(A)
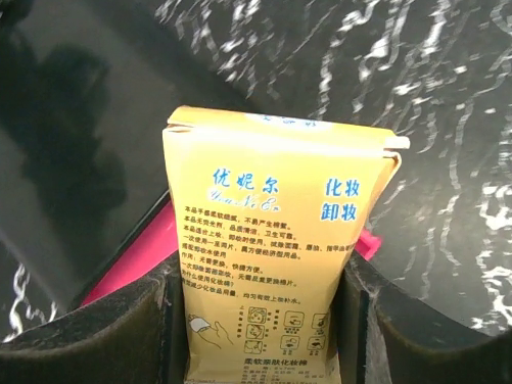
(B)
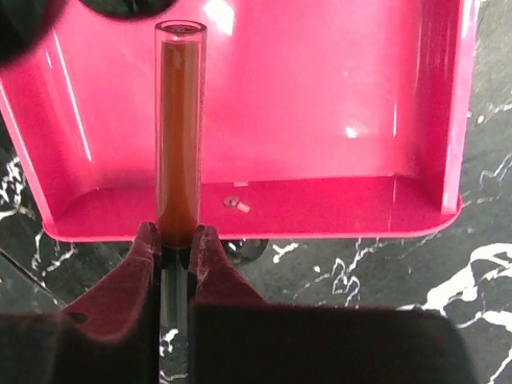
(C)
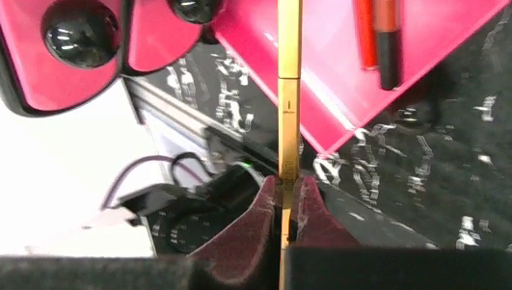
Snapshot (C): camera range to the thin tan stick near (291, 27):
4 inches.
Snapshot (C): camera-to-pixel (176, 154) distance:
26 inches.
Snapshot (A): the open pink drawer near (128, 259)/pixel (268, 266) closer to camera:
Pixel (268, 266).
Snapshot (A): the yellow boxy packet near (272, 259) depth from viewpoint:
4 inches.
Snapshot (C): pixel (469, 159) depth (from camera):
10 inches.
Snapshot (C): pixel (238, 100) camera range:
17 inches.
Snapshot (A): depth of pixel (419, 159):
16 inches.
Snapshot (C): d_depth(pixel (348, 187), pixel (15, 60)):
6 inches.
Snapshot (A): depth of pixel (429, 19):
17 inches.
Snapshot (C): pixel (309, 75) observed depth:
12 inches.
